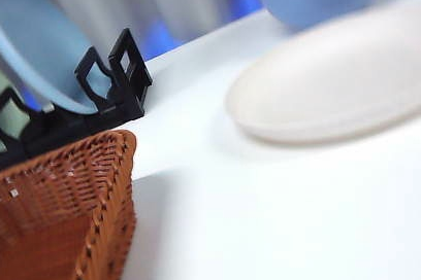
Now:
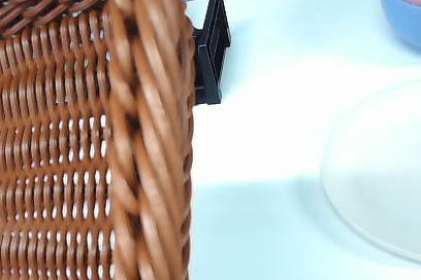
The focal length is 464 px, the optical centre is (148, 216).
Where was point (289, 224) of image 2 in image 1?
[207, 167]
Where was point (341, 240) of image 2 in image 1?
[255, 159]
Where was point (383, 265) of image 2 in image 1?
[297, 161]
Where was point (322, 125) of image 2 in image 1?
[232, 99]
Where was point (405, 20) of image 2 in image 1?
[279, 0]
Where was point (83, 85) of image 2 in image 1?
out of view
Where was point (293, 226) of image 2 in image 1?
[211, 167]
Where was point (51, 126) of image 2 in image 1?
out of view
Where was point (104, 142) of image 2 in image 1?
out of view
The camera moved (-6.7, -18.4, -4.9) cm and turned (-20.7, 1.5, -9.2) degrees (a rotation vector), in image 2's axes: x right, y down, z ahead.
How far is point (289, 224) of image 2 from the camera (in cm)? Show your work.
Match in image 1: (207, 167)
Lens distortion: small
With the camera's turn undone = (207, 167) rotated by (20.7, -1.5, 9.2) degrees = (223, -6)
Disparity in y = -6 - 224 = -230 px
Pixels from centre = -6 - 216 = -222 px
Depth = (focal length * move down - pixels from centre * move ahead) / disparity = (464 * (-18.4) - (-222) * (-4.9)) / (-230) = (-8537.6 - 1087.8) / (-230) = -9625.4 / (-230) = 41.8 cm
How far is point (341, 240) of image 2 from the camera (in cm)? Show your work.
Match in image 1: (255, 159)
Lens distortion: small
With the camera's turn undone = (255, 159) rotated by (20.7, -1.5, 9.2) degrees = (276, -6)
Disparity in y = -6 - 240 = -246 px
Pixels from centre = -6 - 216 = -222 px
Depth = (focal length * move down - pixels from centre * move ahead) / disparity = (464 * (-18.4) - (-222) * (-4.9)) / (-246) = (-8537.6 - 1087.8) / (-246) = -9625.4 / (-246) = 39.1 cm
